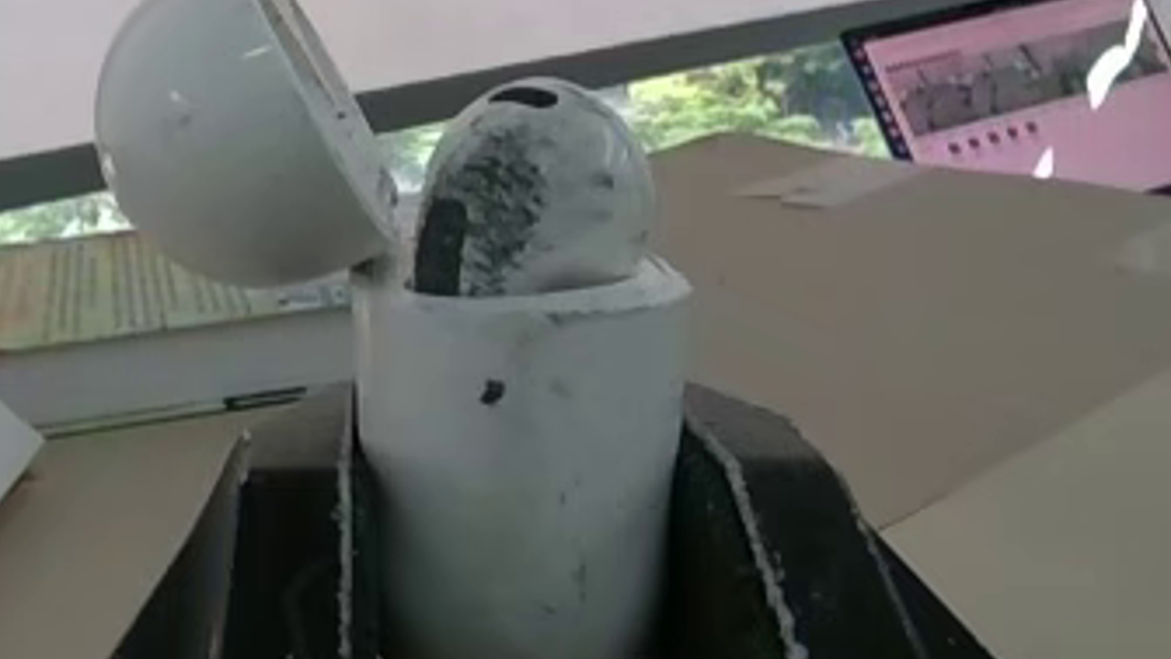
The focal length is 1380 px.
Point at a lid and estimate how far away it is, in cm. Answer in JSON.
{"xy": [235, 113], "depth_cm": 7.9}
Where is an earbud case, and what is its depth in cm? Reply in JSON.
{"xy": [517, 461], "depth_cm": 7.7}
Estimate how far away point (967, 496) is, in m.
0.375
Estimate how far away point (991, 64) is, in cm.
105.6
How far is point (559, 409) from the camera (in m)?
0.076
